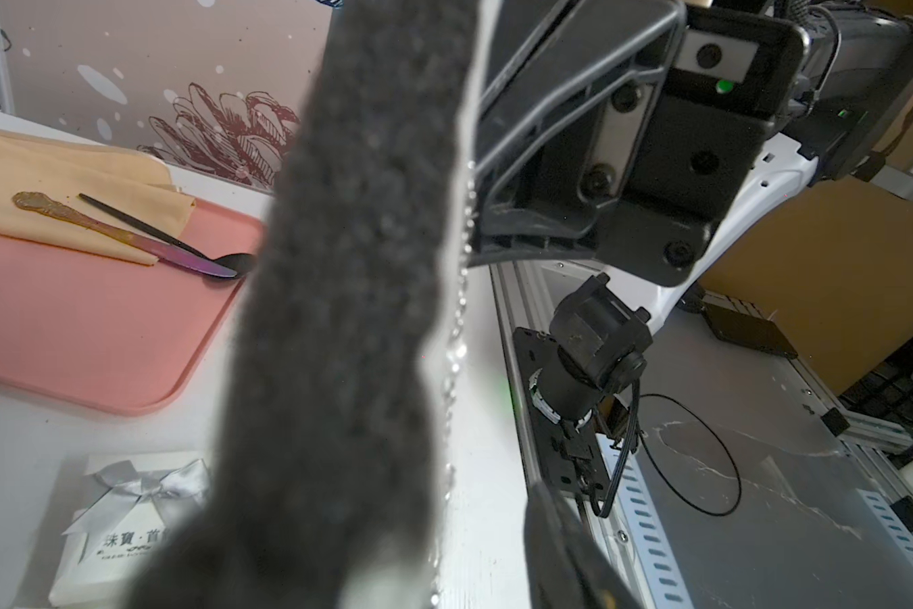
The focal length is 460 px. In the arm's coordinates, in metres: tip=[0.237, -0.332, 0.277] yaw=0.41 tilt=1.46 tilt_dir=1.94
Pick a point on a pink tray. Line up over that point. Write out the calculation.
Pink tray: pixel (90, 330)
Going straight down, the gripper lands: below the image
Gap right in the image ≈ -0.225 m
Gap up in the image ≈ 0.238 m
Image right, in the arm's axes = (cos(yaw), sin(yaw)) = (cos(0.41), sin(0.41)) = (0.917, 0.399)
Image up, in the arm's axes = (-sin(yaw), cos(yaw)) = (-0.399, 0.917)
Move = gap right × image right + gap up × image up = -0.225 × (0.917, 0.399) + 0.238 × (-0.399, 0.917) = (-0.301, 0.128) m
Goal = tip + move = (0.237, -0.332) + (-0.301, 0.128) = (-0.064, -0.204) m
Distance to move = √((-0.301)² + 0.128²) = 0.327 m
Already lined up (within 0.02 m)? 0.327 ≥ 0.02, so no
